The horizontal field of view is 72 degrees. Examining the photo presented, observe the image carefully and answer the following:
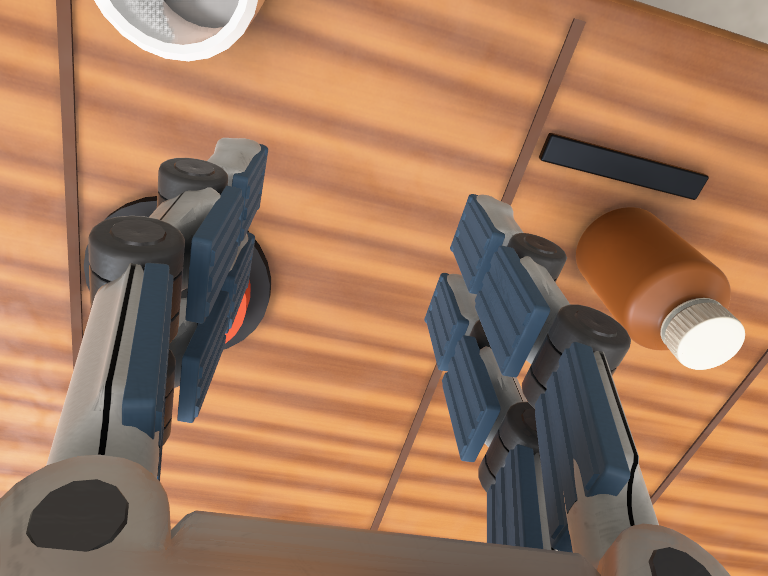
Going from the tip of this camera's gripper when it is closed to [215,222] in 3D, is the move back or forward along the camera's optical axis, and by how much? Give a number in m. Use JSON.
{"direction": "back", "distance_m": 0.047}

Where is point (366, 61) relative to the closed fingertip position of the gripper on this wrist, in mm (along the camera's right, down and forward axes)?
(-3, -143, 196)

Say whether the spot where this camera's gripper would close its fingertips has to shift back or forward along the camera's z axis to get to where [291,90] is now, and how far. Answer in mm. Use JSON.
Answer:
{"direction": "forward", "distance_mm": 202}

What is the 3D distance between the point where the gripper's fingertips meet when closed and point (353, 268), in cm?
27.6

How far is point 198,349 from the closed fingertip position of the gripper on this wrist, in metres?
0.05

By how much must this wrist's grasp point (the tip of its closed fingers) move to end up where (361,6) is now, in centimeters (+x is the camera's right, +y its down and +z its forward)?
(-0.6, -17.0, 17.9)

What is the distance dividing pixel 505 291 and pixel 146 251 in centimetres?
7.5

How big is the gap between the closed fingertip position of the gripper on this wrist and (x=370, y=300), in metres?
0.29

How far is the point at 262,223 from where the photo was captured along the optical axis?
1.311 ft

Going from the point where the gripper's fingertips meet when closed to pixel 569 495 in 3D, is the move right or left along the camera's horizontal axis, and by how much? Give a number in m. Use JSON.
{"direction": "right", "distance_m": 0.036}

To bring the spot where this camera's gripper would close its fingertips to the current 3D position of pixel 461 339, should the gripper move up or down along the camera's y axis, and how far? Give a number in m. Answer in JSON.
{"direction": "down", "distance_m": 0.019}

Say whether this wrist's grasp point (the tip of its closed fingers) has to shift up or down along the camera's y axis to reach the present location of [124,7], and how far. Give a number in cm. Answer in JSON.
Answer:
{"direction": "up", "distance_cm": 13.5}

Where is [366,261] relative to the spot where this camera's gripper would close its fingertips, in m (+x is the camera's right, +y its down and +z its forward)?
(-0.006, -0.016, 0.273)

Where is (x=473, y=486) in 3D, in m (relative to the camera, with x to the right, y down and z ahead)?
(0.097, 0.216, 0.573)

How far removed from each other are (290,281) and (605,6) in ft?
0.96

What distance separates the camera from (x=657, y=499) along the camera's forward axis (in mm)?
598

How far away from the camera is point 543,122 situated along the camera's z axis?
0.37m

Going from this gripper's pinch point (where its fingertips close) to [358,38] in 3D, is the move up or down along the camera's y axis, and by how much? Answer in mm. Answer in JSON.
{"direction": "up", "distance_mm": 155}

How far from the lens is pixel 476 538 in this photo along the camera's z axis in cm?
62.3

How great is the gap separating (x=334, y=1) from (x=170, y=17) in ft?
0.32
